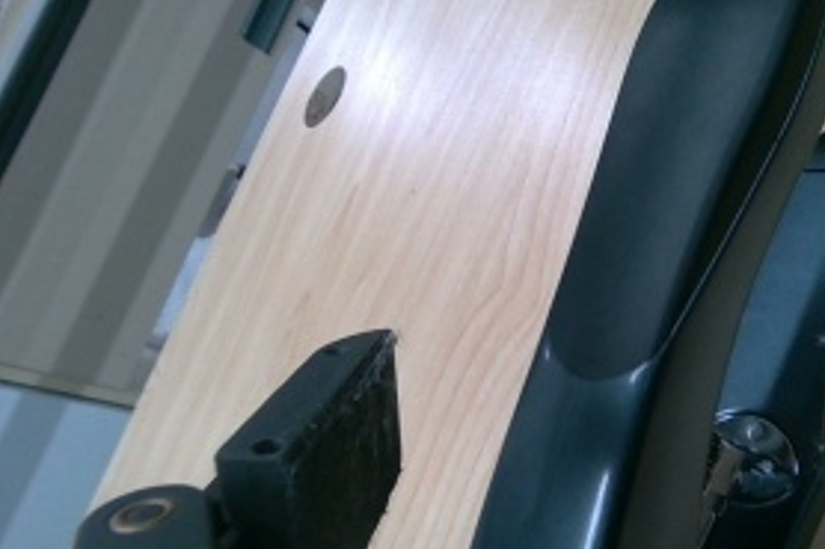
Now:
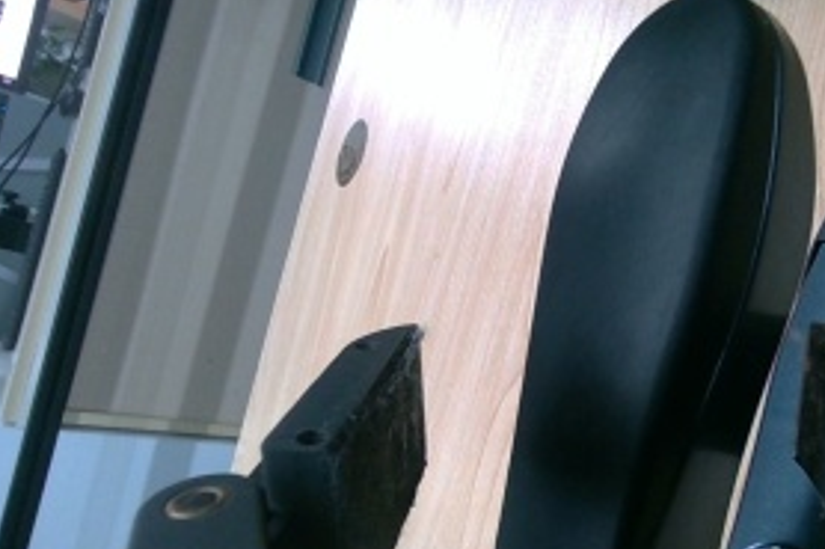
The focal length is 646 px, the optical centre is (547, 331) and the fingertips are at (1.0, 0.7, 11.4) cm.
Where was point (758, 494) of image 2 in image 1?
[728, 373]
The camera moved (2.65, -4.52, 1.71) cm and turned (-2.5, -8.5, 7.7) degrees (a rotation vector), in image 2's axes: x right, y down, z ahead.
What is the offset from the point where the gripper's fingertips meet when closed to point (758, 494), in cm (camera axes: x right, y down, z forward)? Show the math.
In image 1: (728, 373)
Lens distortion: small
Without the rotation = (728, 373) rotated by (2.5, 8.5, -7.7) degrees = (839, 314)
Disparity in y = 314 - 494 = -180 px
Pixels from centre = 314 - 331 = -17 px
Depth = (focal length · move down - pixels from centre · move ahead) / disparity = (646 · (-4.52) - (-17) · 1.71) / (-180) = (-2919.92 - (-29.07)) / (-180) = -2890.85 / (-180) = 16.1 cm
Right of the camera = (x - centre x) · depth / focal length = (758 - 547) · 16.1 / 646 = 5.3 cm
Down from the camera = (y - centre y) · depth / focal length = (494 - 331) · 16.1 / 646 = 4.1 cm
From the fingertips = (right, down, depth) - fingertips = (5.3, 4.1, 16.1) - (1.0, 0.7, 11.4) = (4.3, 3.4, 4.7) cm
Between the fingers? no
